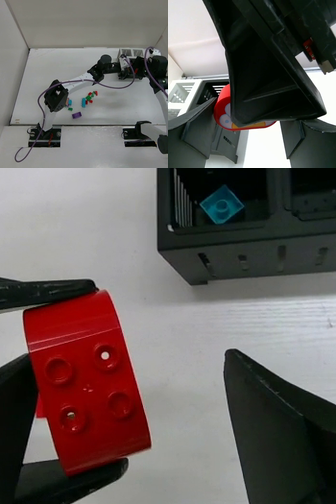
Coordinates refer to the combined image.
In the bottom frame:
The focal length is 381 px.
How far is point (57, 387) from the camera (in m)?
0.124
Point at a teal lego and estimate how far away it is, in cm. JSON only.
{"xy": [222, 205], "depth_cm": 37.9}
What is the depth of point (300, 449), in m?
0.076
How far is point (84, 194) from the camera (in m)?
0.483
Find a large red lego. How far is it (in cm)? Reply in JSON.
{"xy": [87, 382], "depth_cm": 12.5}
